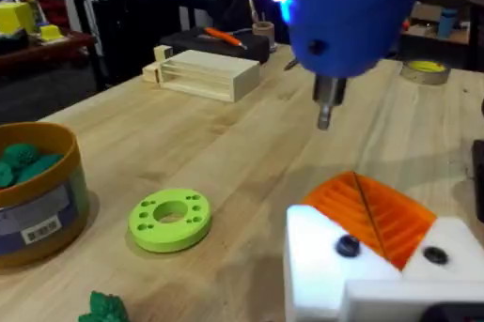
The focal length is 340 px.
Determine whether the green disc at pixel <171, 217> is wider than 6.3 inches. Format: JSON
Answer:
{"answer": false}
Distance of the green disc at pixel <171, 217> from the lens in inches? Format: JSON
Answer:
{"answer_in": 15.7}
